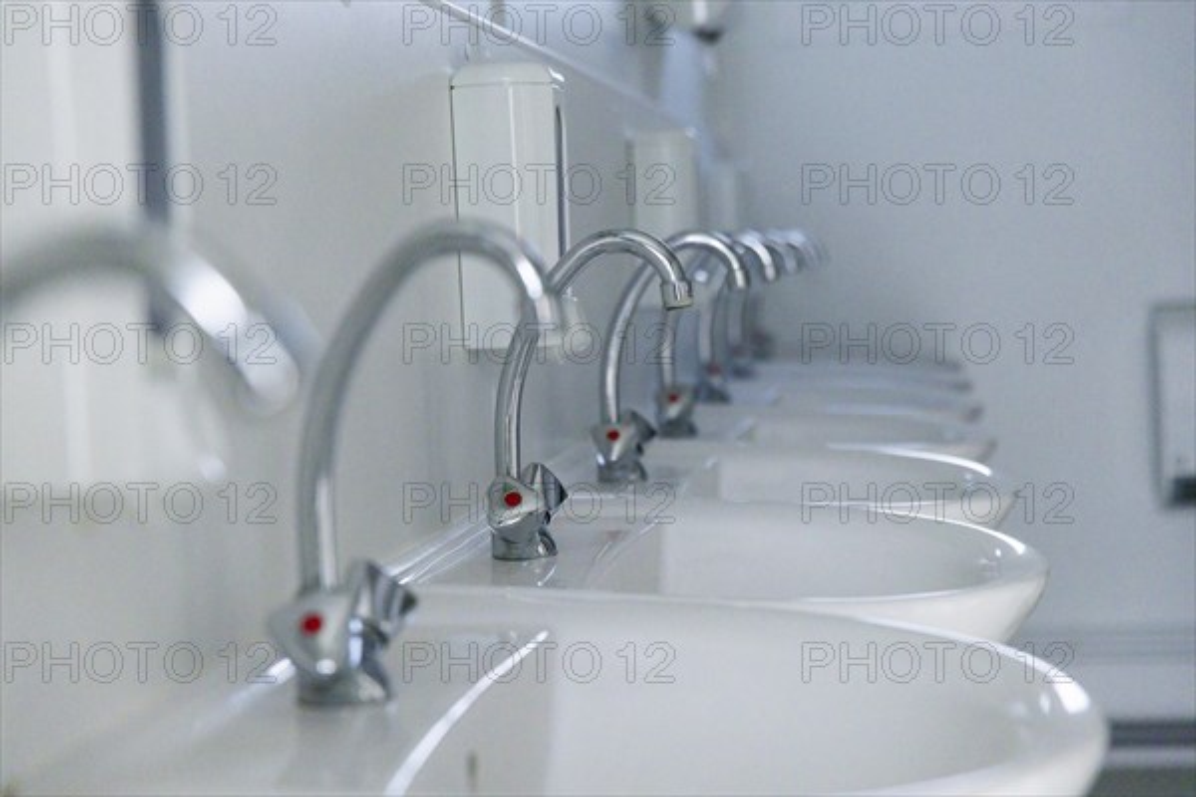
[request] Which of the wall-mounted dispenser at (507,176) or the curved faucet neck at (351,351) is the shorter distance from the camera?
[reply] the curved faucet neck
[request] At what distance from the camera does the surface at (170,389) appear?
[reply] 1.33 meters
[request] Next, the distance between the curved faucet neck at (351,351) and the wall-mounted dispenser at (507,176).
[reply] 0.89 meters
[request] Which is the more distant of the surface at (768,664) and the sink basin at (782,562)?
[reply] the sink basin at (782,562)
